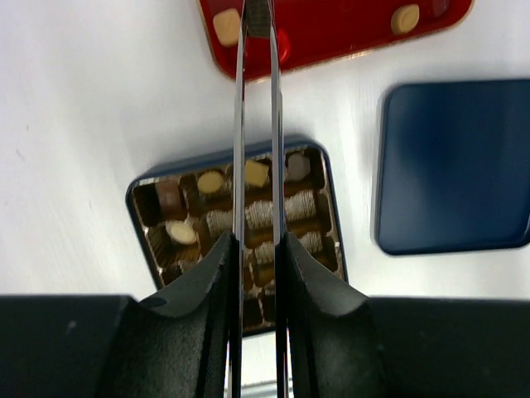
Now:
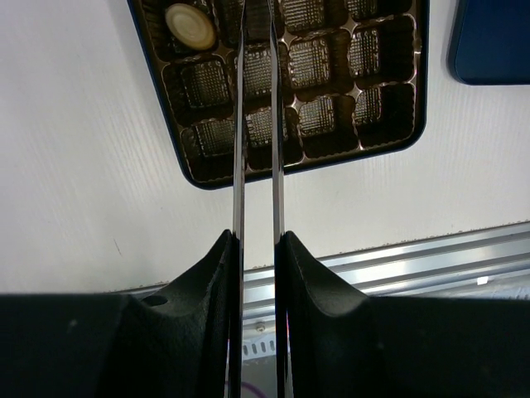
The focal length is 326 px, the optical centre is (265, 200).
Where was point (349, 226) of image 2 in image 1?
hidden
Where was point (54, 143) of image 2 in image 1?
hidden
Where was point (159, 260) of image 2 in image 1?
hidden
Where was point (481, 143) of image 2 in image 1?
[408, 293]
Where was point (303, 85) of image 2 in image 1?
[263, 265]
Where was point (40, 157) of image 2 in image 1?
hidden
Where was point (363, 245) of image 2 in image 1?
hidden
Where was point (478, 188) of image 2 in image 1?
hidden
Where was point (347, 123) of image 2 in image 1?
hidden
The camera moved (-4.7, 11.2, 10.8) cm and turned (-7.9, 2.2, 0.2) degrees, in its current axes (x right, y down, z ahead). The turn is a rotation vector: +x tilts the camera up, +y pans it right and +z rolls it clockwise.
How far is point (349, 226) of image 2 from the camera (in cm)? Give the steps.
In image 1: hidden, so can't triangulate
Depth ≈ 33.5 cm
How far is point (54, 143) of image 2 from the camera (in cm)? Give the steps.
In image 1: hidden, so can't triangulate
Depth ≈ 27.4 cm
